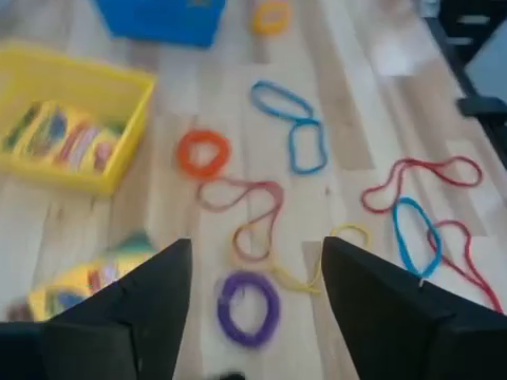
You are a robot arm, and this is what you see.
### To center the gripper's aim on the blue bin seen at column 177, row 21, which vertical direction in the camera picture? Answer in JSON.
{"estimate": "up"}

### What's the camera depth reading for the blue bin seen at column 177, row 21? Report lengths in cm. A rough figure will do. Answer in JSON.
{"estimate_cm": 38}

### Which way should you move, and how far in each direction, so you point directly at the yellow bin seen at column 27, row 75? Report lengths in cm. A rough figure will do. Answer in JSON. Use signs: + is left and down.
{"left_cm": 21, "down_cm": -5}

### Give the horizontal offset in the image from the fingertips to the blue bin seen at column 177, row 21. Report lengths in cm. A rough figure will do. Answer in JSON. Count left as positive.
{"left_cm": 7}

